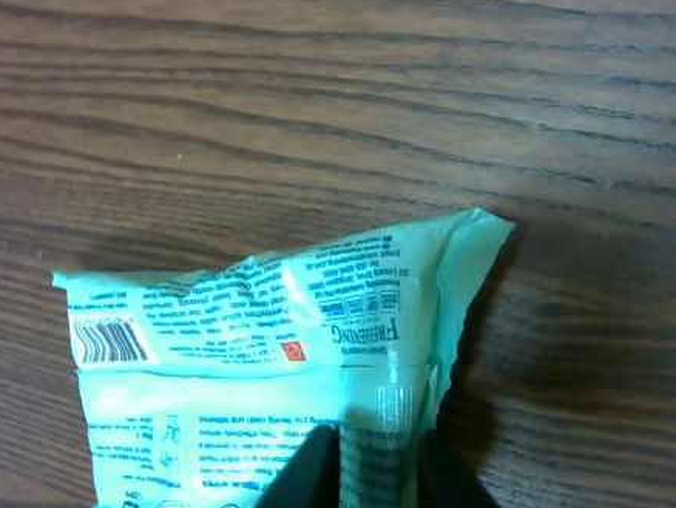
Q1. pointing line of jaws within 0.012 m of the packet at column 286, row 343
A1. No

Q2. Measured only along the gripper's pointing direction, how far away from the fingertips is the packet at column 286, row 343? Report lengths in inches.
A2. 0.8 in

